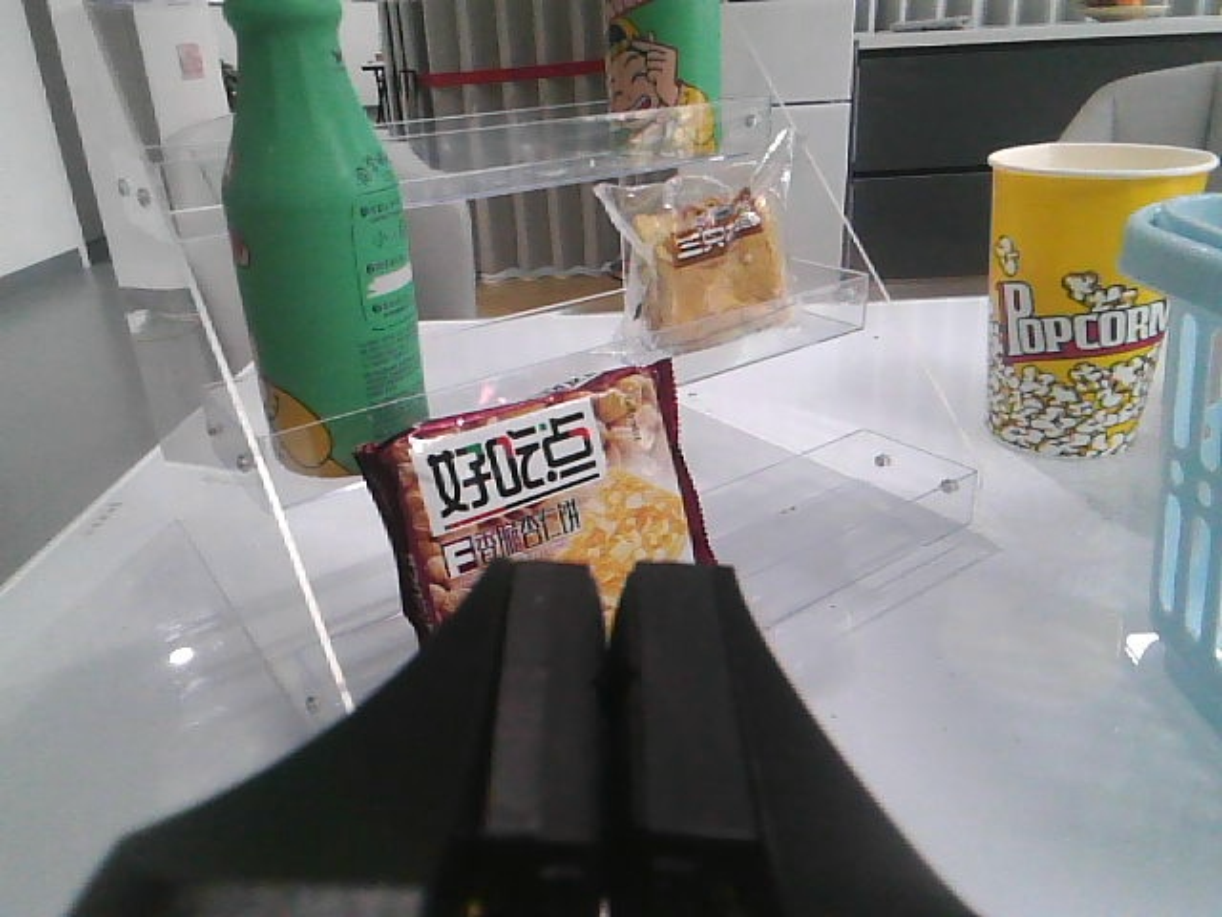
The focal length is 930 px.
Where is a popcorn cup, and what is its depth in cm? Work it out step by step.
Pixel: (1079, 295)
Edges: (1100, 456), (1103, 144)
Apparent size = √((1103 − 1100)² + (456 − 144)²) = 312 px
Real size ≈ 19.4 cm
Distance from the camera = focal length × real size / apparent size = 930 × 19.4 / 312 = 57.8 cm
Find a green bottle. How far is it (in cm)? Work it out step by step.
Pixel: (316, 230)
Edges: (233, 248), (406, 215)
Apparent size = √((406 − 233)² + (248 − 215)²) = 176 px
Real size ≈ 6.4 cm
Distance from the camera = focal length × real size / apparent size = 930 × 6.4 / 176 = 33.8 cm
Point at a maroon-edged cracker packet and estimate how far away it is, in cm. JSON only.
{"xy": [545, 488], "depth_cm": 36.9}
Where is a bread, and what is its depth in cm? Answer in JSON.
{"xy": [707, 258], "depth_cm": 46.7}
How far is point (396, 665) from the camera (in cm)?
42.8
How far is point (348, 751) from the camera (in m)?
0.075
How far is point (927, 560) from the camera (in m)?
0.487
